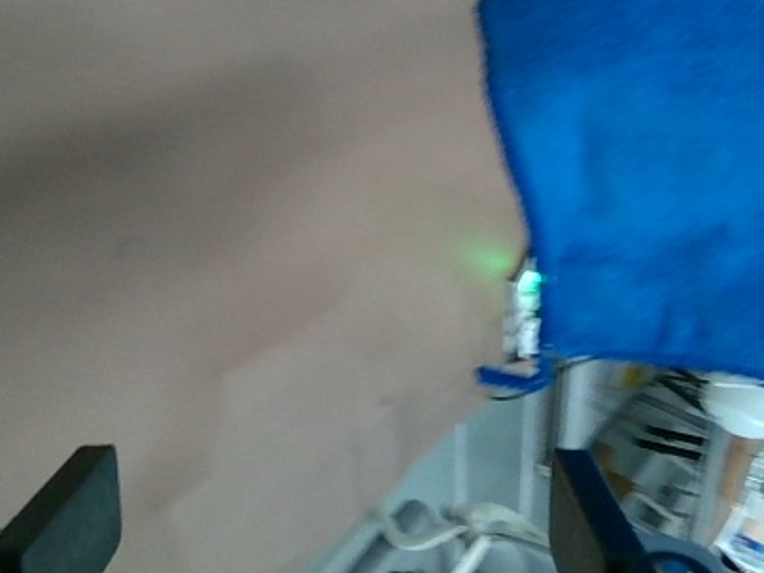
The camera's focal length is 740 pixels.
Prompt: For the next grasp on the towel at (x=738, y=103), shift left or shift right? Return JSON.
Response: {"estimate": "right"}

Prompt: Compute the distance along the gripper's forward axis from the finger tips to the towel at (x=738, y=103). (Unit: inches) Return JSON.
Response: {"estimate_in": 4}

